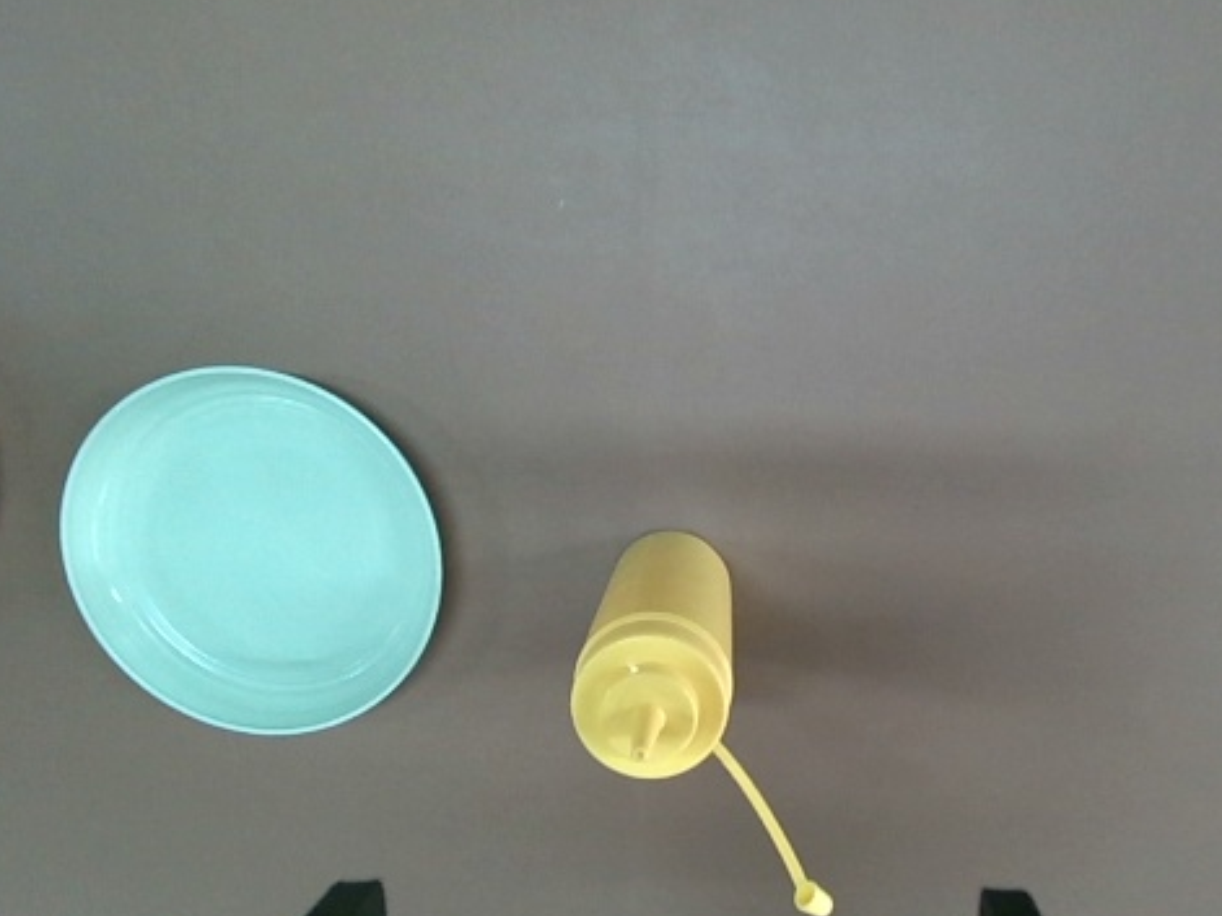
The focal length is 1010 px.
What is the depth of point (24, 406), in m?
0.527
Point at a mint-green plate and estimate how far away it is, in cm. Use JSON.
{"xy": [247, 533], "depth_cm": 53.6}
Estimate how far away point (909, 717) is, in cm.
56.9
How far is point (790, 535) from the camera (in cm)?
54.4
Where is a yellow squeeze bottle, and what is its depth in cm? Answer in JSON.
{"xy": [657, 662], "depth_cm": 38.8}
